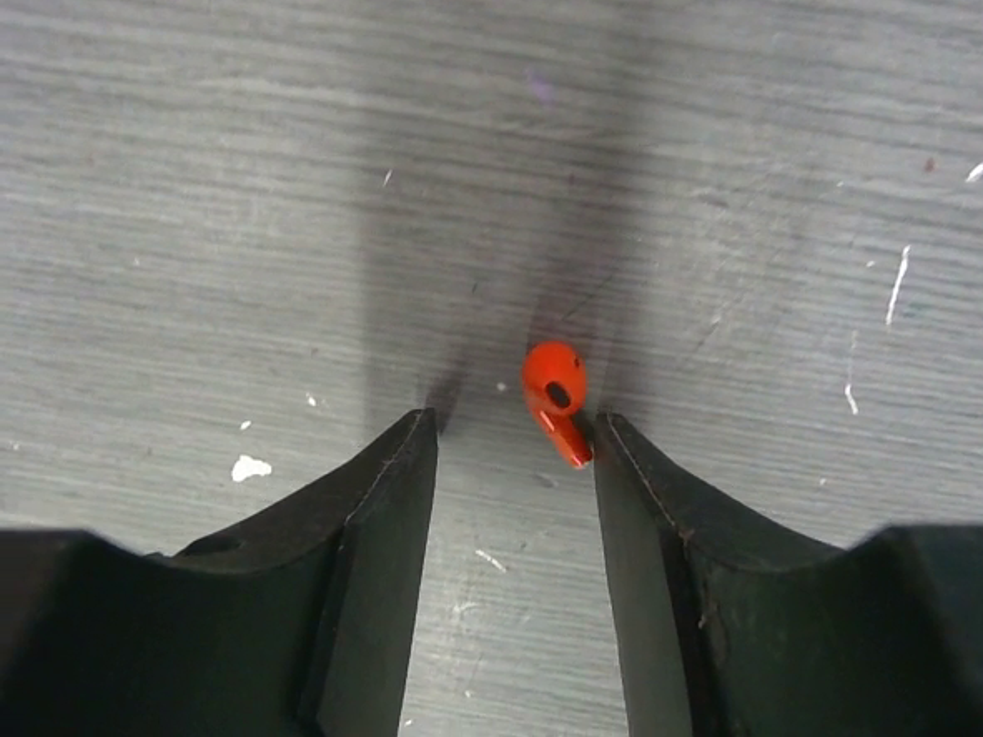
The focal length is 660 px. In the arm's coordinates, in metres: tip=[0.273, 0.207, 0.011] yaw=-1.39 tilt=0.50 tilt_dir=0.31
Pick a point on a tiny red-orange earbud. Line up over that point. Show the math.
Tiny red-orange earbud: at (556, 390)
Going straight down, the gripper lands at: (514, 423)
Offset right in the picture ≈ 0.010 m
Offset up in the picture ≈ 0.010 m
Picture right, in the arm's axes = (cos(yaw), sin(yaw)) = (cos(-1.39), sin(-1.39)) = (0.180, -0.984)
Picture up, in the arm's axes = (-sin(yaw), cos(yaw)) = (0.984, 0.180)
Move = offset right × picture right + offset up × picture up = 0.010 × (0.180, -0.984) + 0.010 × (0.984, 0.180) = (0.012, -0.008) m
New position = tip + move = (0.273, 0.207) + (0.012, -0.008) = (0.285, 0.199) m
Distance to move = √(0.012² + (-0.008)²) = 0.014 m
Lined up to begin with (within 0.02 m)? 0.014 < 0.02, so yes
